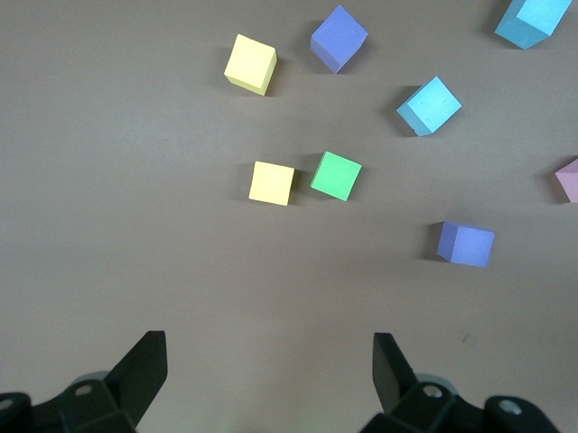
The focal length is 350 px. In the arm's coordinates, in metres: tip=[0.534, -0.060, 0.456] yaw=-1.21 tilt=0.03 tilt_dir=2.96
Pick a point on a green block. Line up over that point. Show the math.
Green block: pixel (336, 175)
Going straight down, the gripper lands at: (290, 225)
Offset right in the image ≈ 0.076 m
Offset up in the image ≈ 0.087 m
Image right, in the arm's axes = (cos(yaw), sin(yaw)) = (cos(-1.21), sin(-1.21)) = (0.353, -0.936)
Image up, in the arm's axes = (-sin(yaw), cos(yaw)) = (0.936, 0.353)
Move = offset right × image right + offset up × image up = 0.076 × (0.353, -0.936) + 0.087 × (0.936, 0.353) = (0.108, -0.040) m
Goal = tip + move = (0.534, -0.060) + (0.108, -0.040) = (0.642, -0.100) m
Distance to move = √(0.108² + (-0.040)²) = 0.115 m
Lined up already (within 0.02 m)? 0.115 ≥ 0.02, so no
